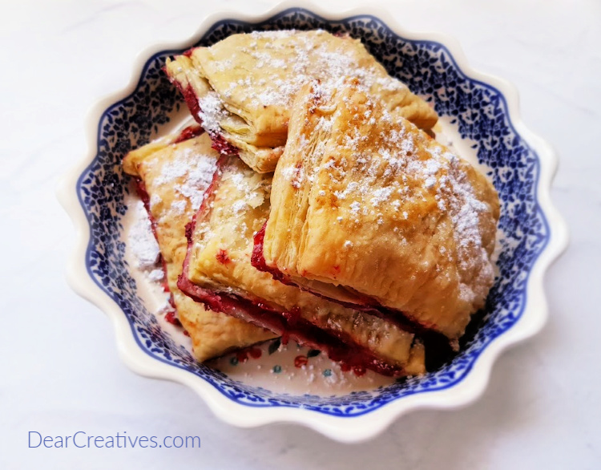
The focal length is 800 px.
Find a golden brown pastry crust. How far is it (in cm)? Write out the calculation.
Location: (274, 81)
Endpoints: (180, 88), (425, 103)
Size in pixels = √((425 − 180)² + (103 − 88)²) = 245 px
Actual size ≈ 11.1 cm
Depth = focal length × actual size / size in pixels = 800 × 11.1 / 245 = 36.2 cm
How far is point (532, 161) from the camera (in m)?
0.363
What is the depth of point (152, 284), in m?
0.375
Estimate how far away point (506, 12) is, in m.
0.467
